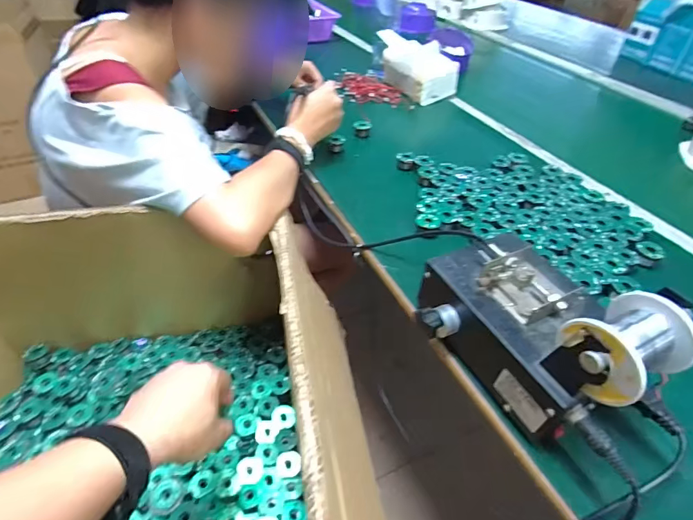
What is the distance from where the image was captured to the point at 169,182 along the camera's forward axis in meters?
0.50

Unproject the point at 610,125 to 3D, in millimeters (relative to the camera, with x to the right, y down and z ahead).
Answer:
(670, -342, 1074)

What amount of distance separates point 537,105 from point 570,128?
0.13 meters

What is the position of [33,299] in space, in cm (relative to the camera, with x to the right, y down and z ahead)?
(-48.2, 6.0, 61.9)

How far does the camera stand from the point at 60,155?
567mm

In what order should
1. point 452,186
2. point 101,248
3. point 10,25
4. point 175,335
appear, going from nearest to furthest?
point 101,248
point 452,186
point 175,335
point 10,25

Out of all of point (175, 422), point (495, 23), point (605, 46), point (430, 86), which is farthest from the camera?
point (495, 23)

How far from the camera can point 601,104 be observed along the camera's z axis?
109.0 cm

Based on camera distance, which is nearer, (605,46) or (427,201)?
(427,201)

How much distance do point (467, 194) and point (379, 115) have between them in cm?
33.4

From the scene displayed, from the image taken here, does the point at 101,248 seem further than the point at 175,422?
Yes

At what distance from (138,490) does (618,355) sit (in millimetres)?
341

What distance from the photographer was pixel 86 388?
0.60 metres

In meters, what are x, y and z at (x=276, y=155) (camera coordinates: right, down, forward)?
(-0.098, -0.144, 0.566)

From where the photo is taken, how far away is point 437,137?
0.82m

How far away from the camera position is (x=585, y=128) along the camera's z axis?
45.00 inches

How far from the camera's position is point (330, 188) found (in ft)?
2.19

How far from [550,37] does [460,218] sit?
1137 mm

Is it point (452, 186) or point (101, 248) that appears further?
point (452, 186)

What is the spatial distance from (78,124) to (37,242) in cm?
16.8

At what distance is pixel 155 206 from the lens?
20.44 inches

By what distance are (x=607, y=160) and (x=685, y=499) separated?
3.128 feet

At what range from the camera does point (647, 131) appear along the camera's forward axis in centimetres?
97.9
